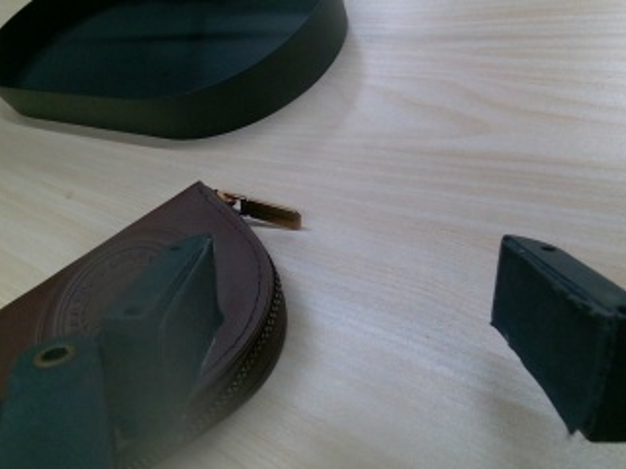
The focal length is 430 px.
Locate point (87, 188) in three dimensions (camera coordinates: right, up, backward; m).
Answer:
(-0.127, 0.026, -0.240)

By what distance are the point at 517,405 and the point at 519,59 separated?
0.511 ft

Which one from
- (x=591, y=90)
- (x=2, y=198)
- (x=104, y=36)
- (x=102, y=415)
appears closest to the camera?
(x=102, y=415)

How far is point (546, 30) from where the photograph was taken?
0.661 ft

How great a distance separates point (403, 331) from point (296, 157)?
100 millimetres

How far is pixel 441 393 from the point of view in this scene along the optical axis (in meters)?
0.13

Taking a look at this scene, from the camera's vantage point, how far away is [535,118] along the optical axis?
6.92 inches

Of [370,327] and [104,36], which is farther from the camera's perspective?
[104,36]

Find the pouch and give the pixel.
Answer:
(89, 284)

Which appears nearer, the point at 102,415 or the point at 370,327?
the point at 102,415

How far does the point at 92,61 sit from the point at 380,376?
325 millimetres

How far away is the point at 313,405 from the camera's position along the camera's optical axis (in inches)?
5.48

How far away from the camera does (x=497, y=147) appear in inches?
6.82

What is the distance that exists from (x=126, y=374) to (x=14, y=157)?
284mm

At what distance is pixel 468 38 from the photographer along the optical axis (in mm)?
215

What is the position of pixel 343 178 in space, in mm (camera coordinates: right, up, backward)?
(13, 25, -189)

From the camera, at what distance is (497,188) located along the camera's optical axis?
16.3 cm

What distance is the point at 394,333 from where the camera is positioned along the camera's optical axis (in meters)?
0.14
